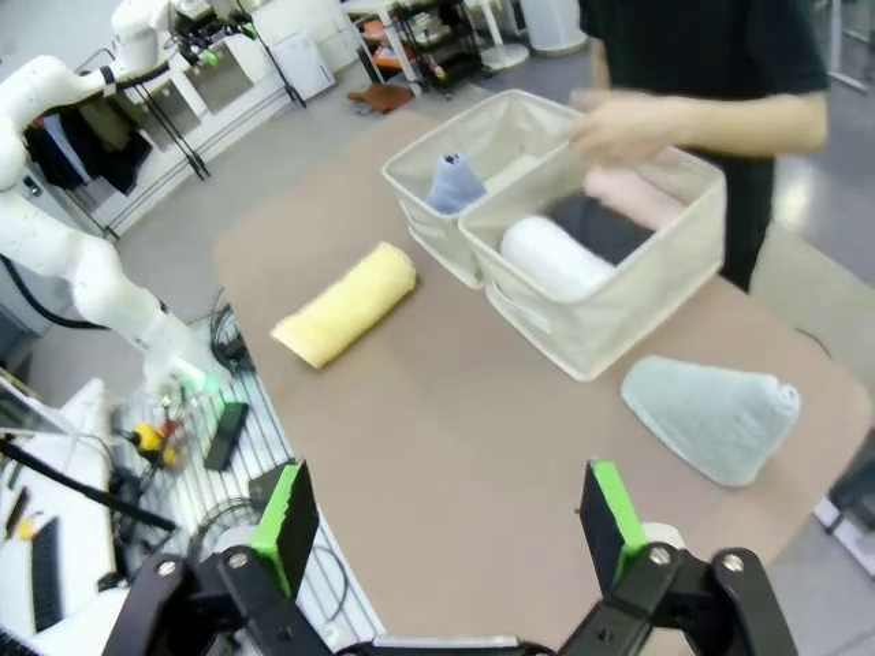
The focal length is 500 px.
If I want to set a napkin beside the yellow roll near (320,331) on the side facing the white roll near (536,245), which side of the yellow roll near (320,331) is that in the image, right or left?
right
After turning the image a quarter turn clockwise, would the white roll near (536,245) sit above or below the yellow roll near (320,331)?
below
